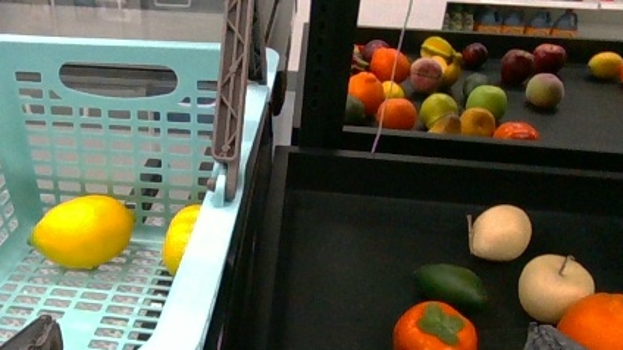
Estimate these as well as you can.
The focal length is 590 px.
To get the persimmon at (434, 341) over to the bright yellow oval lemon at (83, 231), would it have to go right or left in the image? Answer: left
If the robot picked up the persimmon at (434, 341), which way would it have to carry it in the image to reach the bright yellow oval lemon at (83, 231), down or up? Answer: up
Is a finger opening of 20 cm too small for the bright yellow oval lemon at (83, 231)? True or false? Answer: false
